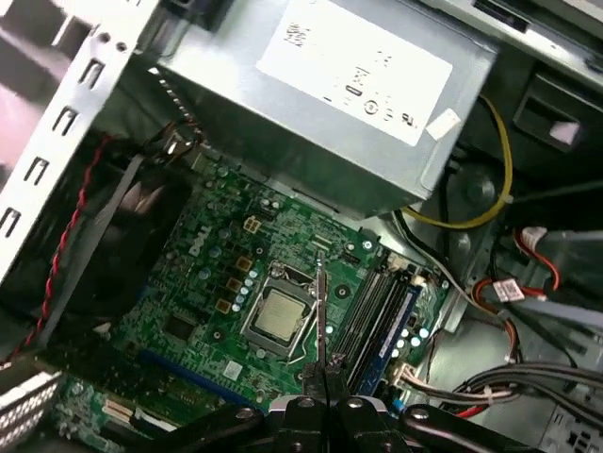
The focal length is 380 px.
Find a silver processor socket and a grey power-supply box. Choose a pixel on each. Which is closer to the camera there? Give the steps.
Silver processor socket: at (278, 316), depth ≈ 29.6 cm
Grey power-supply box: at (330, 94), depth ≈ 16.6 cm
Depths: 16.6 < 29.6
Closer to the camera: grey power-supply box
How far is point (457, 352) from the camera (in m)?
0.32
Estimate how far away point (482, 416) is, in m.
0.33
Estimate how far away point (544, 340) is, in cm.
26.6
